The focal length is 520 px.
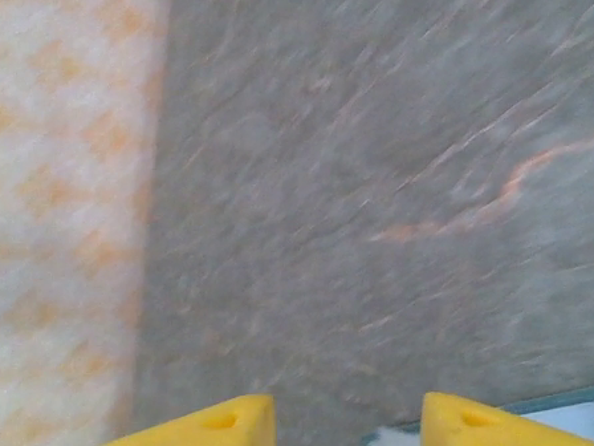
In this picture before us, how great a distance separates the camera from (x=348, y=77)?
1.105 ft

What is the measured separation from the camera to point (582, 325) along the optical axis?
20.7 cm

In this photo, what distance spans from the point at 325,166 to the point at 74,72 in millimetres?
408

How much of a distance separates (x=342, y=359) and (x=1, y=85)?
49.0 cm

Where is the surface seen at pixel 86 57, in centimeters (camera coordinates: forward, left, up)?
(62.5, 24.3, 19.2)

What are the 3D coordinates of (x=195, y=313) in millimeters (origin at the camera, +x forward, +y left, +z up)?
(495, 94, -85)

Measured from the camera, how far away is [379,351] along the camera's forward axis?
30.1 centimetres

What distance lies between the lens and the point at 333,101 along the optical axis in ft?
1.143

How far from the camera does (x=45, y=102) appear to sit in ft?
1.999

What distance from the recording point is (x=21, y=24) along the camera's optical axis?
586 mm

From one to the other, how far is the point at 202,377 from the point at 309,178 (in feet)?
0.740

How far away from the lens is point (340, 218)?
0.336m

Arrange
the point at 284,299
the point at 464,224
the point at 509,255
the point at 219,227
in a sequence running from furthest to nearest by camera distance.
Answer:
the point at 219,227 > the point at 284,299 > the point at 464,224 > the point at 509,255

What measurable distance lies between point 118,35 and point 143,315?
33.3 cm

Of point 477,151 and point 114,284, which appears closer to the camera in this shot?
point 477,151

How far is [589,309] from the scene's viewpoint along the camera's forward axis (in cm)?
20.5

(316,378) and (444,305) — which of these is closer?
(444,305)

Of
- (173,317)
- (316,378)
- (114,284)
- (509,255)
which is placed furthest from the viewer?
(114,284)

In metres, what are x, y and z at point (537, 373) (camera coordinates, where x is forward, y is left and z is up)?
(0.222, -0.107, -0.067)

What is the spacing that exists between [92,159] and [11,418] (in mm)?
318

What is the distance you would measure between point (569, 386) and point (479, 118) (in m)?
0.132

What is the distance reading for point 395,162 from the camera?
298 millimetres

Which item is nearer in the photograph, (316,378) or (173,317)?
(316,378)
